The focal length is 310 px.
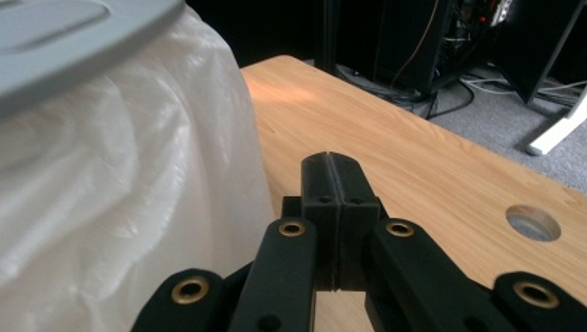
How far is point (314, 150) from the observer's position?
435mm

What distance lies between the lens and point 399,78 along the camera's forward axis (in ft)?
5.376

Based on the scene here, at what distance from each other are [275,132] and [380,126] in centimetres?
15.9

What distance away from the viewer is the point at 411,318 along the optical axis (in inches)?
2.25

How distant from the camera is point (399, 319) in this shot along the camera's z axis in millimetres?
69

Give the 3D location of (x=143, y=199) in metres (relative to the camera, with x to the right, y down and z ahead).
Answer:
(-0.045, 0.010, 0.093)

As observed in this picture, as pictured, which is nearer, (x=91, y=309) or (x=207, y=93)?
(x=91, y=309)

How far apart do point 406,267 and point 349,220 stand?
0.025 meters

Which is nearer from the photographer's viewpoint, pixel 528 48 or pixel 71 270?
pixel 71 270

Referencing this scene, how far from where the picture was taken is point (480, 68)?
190.7 cm

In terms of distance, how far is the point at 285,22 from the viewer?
1.487 meters

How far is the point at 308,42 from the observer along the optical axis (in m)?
1.632

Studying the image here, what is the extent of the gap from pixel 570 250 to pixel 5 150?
1.355ft

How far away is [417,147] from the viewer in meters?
0.430

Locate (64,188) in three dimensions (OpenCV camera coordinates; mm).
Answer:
(-58, 6, 79)

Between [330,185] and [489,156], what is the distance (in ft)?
1.308
